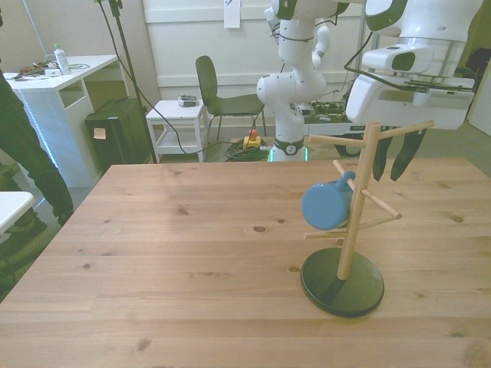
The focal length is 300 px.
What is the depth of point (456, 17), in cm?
39.1
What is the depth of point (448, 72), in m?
0.42
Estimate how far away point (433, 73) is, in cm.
41.8
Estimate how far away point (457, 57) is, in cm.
41.3
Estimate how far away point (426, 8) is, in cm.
40.1
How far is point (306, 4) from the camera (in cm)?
77.8
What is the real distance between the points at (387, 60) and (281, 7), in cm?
48.0
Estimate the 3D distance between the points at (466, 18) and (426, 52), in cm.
5.9
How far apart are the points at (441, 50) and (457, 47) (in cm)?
2.2
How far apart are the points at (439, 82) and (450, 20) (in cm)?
8.4
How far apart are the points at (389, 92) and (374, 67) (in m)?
0.04
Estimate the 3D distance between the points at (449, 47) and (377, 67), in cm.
9.1
